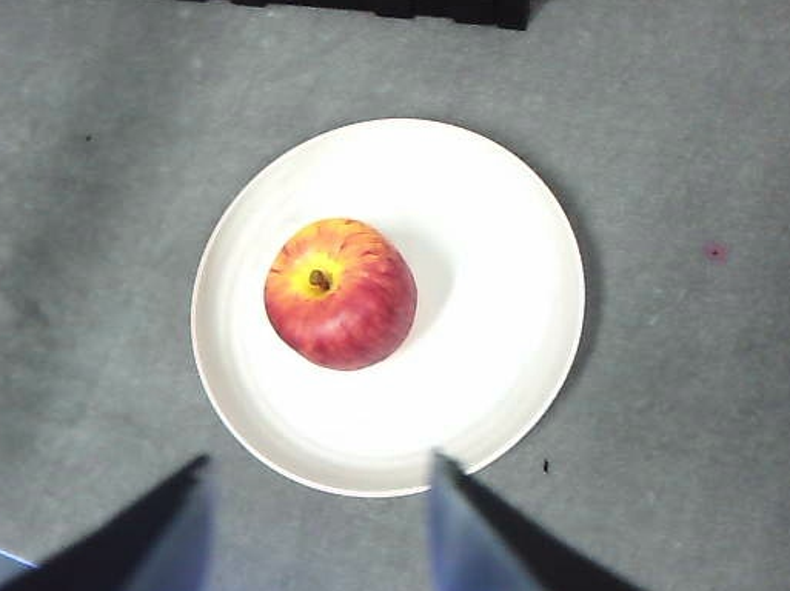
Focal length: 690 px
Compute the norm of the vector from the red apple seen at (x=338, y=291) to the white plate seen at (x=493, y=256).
0.10 m.

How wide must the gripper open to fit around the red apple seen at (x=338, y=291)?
0.07 m.

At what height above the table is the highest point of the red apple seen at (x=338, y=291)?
0.07 m.

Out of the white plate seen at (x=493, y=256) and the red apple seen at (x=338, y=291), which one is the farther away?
The white plate.

